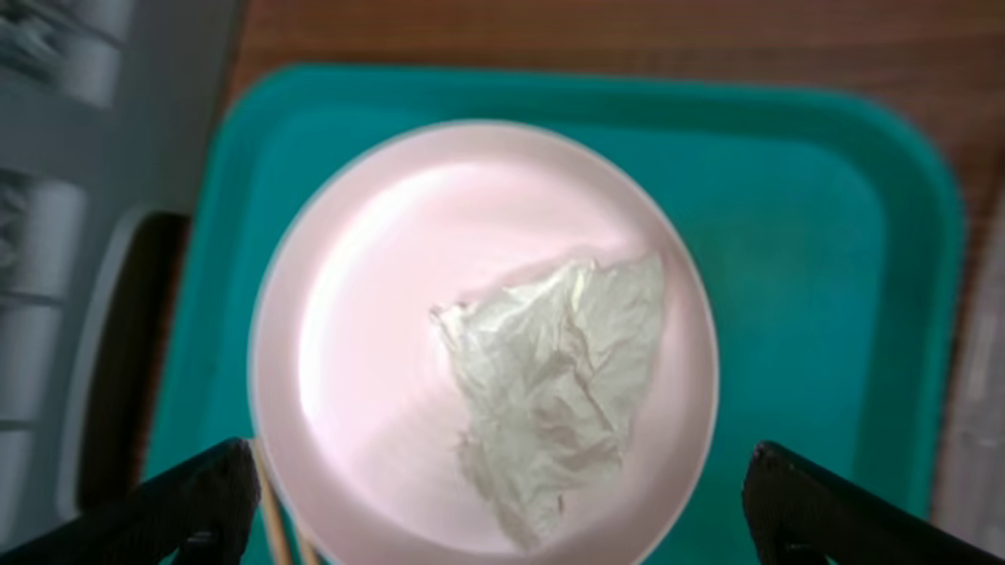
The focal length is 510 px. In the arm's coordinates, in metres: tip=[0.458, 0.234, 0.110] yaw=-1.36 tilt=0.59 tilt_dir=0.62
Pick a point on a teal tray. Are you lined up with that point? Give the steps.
Teal tray: at (801, 187)
Going straight down, the gripper lands at: (571, 398)
Error right in the picture ~ 0.086 m
Error up in the picture ~ 0.080 m
Picture right, in the arm's axes = (cos(yaw), sin(yaw)) = (cos(-1.36), sin(-1.36)) = (0.209, -0.978)
Picture up, in the arm's axes = (-sin(yaw), cos(yaw)) = (0.978, 0.209)
Move = error right * picture right + error up * picture up = 0.086 * (0.209, -0.978) + 0.080 * (0.978, 0.209) = (0.096, -0.067) m
Target = tip + move = (0.458, 0.234) + (0.096, -0.067) = (0.554, 0.167) m
Length of the move = sqrt(0.096**2 + (-0.067)**2) = 0.117 m
Lined up (within 0.02 m)? 0.117 >= 0.02, so no
